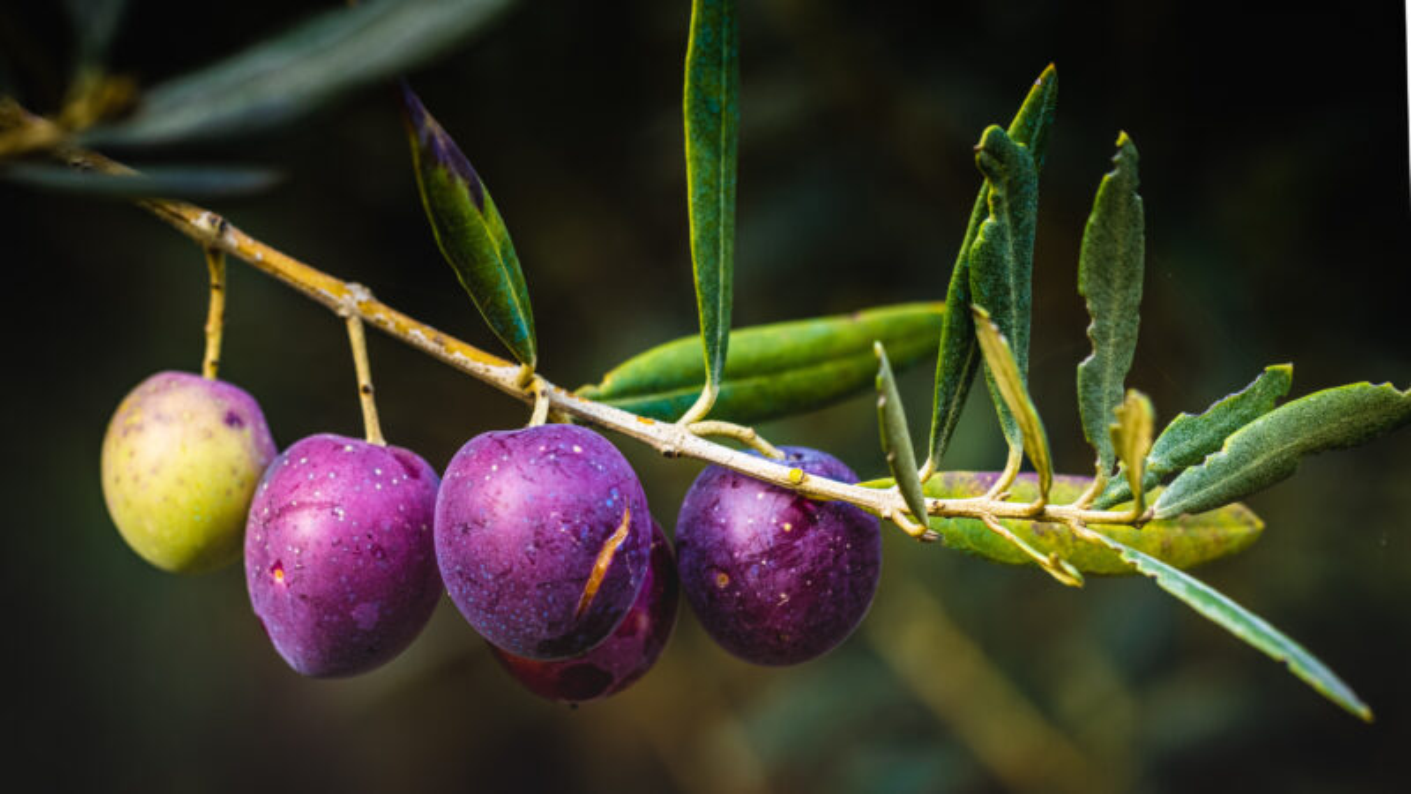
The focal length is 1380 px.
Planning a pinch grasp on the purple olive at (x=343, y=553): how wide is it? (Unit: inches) 0.7 inches.
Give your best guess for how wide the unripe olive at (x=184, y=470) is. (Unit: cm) 1.6 centimeters.
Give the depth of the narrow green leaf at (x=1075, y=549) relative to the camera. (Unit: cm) 12.7 centimeters.
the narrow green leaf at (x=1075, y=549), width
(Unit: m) 0.009 meters.
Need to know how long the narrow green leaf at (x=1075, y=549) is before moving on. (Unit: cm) 3.7 centimeters.
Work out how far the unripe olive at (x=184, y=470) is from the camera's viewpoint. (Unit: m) 0.138 meters.
